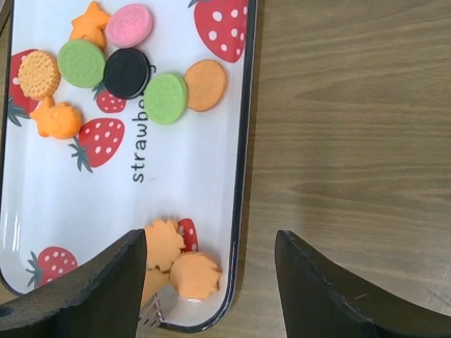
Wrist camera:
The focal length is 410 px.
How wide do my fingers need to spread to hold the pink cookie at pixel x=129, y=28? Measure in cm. ~4.4 cm.
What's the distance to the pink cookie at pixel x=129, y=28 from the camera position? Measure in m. ~0.359 m.
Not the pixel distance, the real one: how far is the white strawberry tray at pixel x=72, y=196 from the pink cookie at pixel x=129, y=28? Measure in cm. ~16.5 cm.
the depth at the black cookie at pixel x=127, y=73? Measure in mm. ~361 mm.
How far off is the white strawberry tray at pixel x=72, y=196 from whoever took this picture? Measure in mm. ~394 mm.
